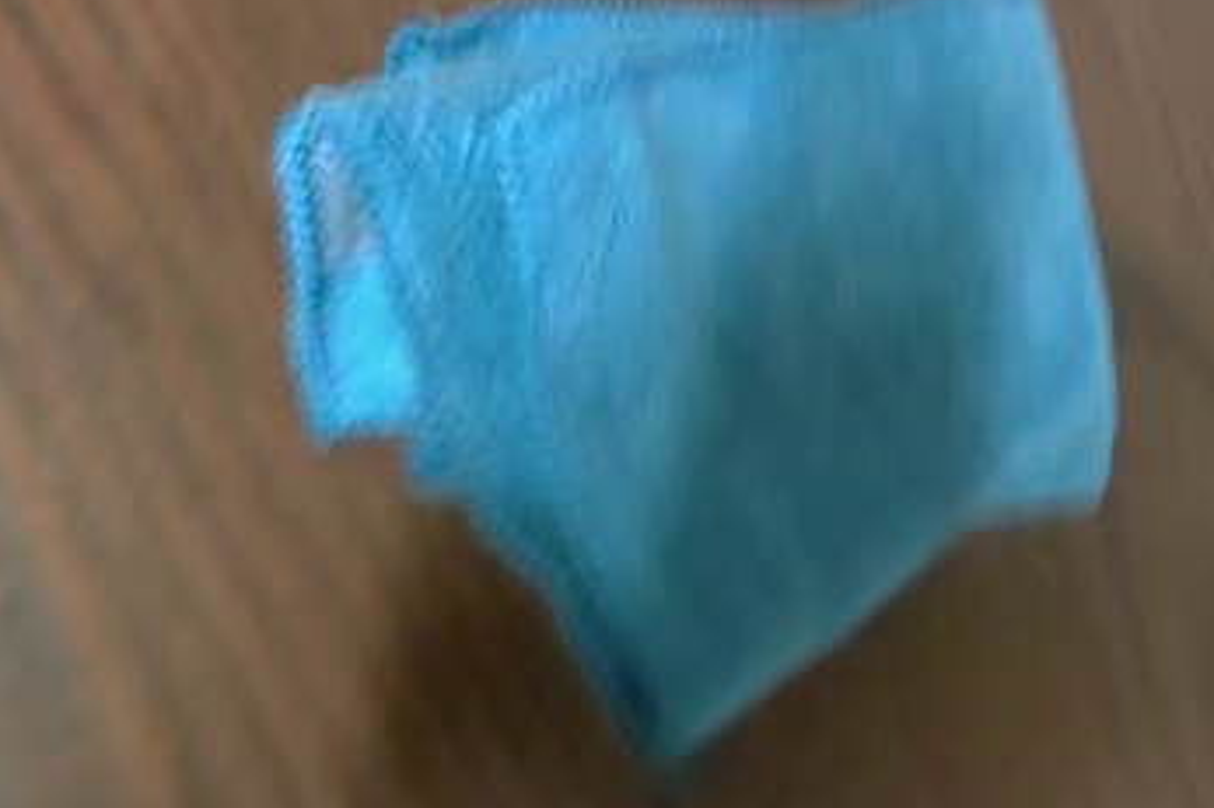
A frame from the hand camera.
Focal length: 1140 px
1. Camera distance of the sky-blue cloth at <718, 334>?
~7.5 in
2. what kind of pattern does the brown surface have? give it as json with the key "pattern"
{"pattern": "wood grain streaks"}
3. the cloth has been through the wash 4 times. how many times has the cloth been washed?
4 times
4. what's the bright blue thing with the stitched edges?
it's a folded cloth.
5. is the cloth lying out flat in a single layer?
no, it's folded up
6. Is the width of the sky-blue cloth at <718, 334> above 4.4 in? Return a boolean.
True
